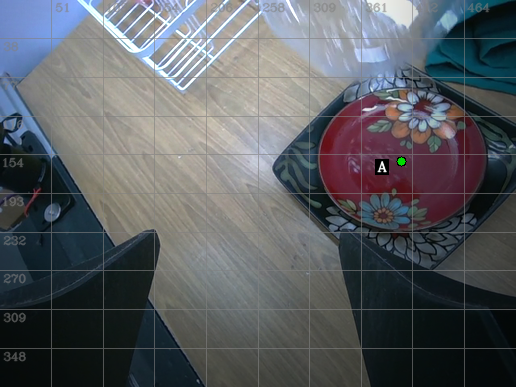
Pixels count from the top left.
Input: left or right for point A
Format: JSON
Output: {"value": "right"}
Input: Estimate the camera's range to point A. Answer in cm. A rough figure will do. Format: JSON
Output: {"value_cm": 33}
